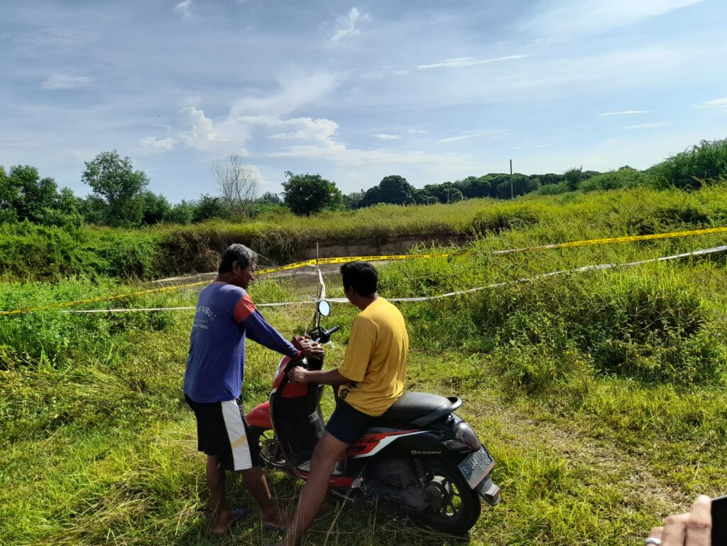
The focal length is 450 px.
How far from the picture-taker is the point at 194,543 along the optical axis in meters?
2.64

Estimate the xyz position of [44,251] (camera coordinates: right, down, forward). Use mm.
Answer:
(-8025, -545, 11250)

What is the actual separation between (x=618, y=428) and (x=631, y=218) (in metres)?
7.35

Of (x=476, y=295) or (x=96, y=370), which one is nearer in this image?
(x=96, y=370)

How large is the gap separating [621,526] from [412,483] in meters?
1.20

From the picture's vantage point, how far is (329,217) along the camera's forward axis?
19531 mm

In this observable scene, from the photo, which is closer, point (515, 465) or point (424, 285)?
point (515, 465)

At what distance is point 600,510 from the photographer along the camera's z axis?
269 centimetres

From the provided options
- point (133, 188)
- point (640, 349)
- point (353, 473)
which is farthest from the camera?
point (133, 188)

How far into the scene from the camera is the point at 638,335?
16.8ft

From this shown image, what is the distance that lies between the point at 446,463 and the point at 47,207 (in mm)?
26911

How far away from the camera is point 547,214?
12.6 meters

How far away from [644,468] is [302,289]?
8.40 meters

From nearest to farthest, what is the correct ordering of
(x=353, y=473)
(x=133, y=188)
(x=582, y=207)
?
(x=353, y=473) < (x=582, y=207) < (x=133, y=188)

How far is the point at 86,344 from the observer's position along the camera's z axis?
581 cm

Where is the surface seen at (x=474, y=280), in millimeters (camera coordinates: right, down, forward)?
(1803, 121, 7258)

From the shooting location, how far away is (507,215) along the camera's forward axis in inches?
575

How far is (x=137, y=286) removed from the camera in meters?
9.20

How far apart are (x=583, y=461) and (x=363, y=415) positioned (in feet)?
6.02

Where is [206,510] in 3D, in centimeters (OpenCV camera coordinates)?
(-101, 154, 289)

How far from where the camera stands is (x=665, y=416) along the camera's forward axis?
3.62 m

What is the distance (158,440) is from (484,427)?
270 cm

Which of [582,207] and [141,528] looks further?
[582,207]
